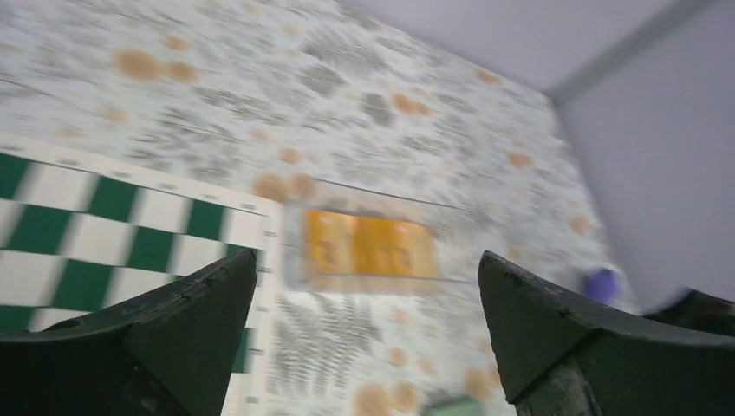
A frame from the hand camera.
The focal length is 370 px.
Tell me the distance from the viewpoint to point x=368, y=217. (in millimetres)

440 millimetres

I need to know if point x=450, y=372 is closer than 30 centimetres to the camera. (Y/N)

N

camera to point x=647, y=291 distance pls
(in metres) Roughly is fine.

0.71 metres

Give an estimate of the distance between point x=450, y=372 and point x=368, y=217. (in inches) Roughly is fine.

8 inches

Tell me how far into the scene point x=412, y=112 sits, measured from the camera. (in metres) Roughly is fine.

0.58 metres

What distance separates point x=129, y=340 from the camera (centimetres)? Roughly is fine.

7 centimetres

